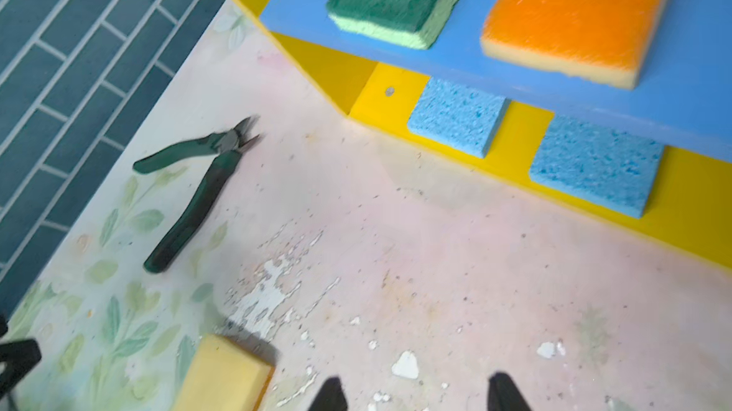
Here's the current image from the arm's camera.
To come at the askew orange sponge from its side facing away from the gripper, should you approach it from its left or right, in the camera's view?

Right.

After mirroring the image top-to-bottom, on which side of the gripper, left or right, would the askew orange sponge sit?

Right.

